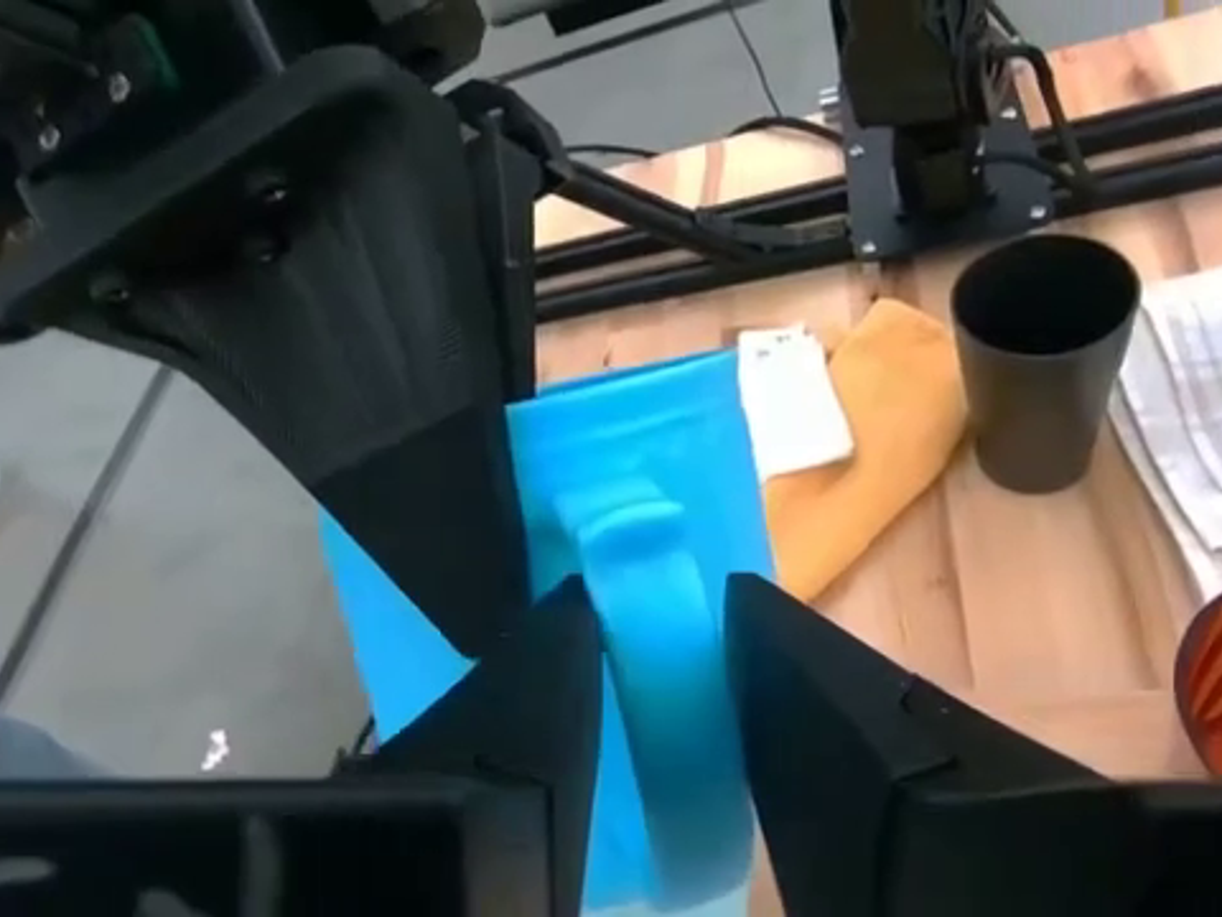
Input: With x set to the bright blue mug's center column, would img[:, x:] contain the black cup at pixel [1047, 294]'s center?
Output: Yes
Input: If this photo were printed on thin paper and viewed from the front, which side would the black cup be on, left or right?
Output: Right
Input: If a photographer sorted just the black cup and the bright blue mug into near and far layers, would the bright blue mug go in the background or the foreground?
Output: The foreground
